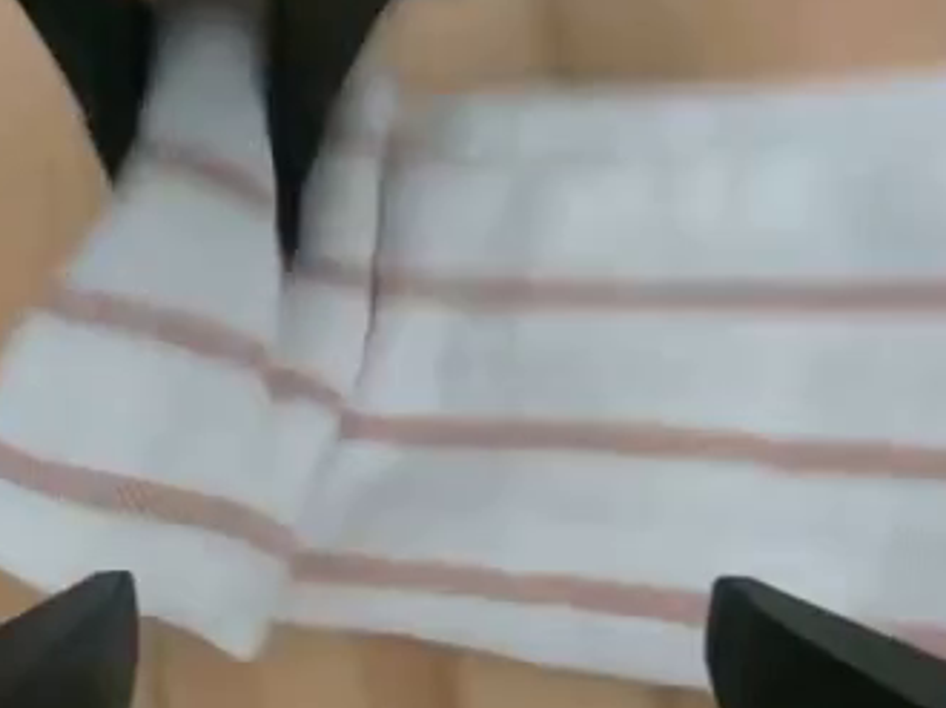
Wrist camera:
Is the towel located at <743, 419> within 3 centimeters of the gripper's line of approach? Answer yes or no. no
